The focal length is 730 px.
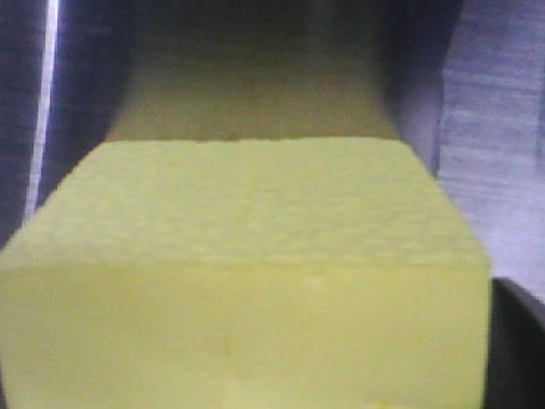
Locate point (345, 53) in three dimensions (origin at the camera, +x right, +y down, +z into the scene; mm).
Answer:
(14, -28, 135)

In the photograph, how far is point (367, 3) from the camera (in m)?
0.132

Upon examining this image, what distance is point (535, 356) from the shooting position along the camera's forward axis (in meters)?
0.089

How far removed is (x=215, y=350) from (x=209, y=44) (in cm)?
7.5

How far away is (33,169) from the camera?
0.464 feet

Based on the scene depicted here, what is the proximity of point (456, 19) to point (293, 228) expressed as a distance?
0.232 feet

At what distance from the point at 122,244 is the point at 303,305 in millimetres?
20

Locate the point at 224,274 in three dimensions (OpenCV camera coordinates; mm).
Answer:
(-5, 7, 72)

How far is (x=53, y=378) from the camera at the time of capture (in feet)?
0.246

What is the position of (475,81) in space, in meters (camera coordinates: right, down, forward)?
(0.038, -0.023, 0.137)

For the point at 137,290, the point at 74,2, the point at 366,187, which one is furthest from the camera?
the point at 74,2

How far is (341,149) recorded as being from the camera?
0.112 meters

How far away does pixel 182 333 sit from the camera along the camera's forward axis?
0.073 m

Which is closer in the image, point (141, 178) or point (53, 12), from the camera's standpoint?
point (141, 178)

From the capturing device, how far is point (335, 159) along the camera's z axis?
10.7 cm

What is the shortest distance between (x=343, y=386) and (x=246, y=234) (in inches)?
0.72

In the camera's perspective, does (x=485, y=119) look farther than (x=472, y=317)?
Yes

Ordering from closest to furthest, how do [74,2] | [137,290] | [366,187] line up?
[137,290]
[366,187]
[74,2]

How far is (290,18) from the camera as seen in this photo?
13.2cm

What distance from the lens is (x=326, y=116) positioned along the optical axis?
0.457ft

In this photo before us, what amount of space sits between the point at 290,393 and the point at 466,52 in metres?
0.084

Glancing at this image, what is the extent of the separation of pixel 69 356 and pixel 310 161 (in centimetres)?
4.6

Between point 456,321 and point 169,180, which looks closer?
point 456,321
